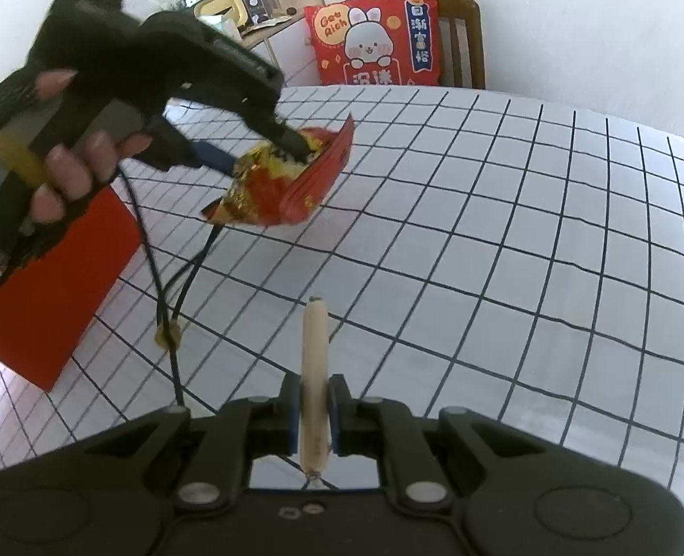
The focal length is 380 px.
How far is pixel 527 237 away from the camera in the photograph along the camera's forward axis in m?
0.230

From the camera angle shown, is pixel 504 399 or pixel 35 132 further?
pixel 504 399

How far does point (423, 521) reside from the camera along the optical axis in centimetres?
5.0

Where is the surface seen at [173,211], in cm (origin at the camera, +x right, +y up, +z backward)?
(-17.1, 7.0, -36.5)

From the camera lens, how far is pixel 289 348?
22.3 cm

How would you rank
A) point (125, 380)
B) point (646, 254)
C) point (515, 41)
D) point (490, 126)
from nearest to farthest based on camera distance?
point (646, 254) < point (125, 380) < point (490, 126) < point (515, 41)

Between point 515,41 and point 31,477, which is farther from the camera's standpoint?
point 515,41

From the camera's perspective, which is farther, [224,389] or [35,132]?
[224,389]

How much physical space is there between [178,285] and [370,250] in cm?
15.3

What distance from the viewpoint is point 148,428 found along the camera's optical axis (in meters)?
0.072

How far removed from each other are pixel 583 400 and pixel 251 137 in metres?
0.407

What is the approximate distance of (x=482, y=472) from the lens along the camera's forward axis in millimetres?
61

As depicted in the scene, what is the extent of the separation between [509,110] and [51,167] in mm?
366

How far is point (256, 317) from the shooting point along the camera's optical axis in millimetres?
247

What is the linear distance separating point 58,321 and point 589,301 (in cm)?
37.4

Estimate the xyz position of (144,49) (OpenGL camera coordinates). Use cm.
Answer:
(-7.6, 9.2, -11.9)

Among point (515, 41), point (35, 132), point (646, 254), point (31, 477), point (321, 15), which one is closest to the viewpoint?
point (31, 477)

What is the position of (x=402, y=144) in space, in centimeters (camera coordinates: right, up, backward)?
(5.5, 11.9, -32.8)

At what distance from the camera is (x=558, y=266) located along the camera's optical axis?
0.211 m

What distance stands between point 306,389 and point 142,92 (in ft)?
0.464

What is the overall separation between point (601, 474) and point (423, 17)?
87.0cm

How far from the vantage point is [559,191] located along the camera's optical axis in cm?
24.7

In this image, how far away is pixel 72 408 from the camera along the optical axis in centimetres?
23.0
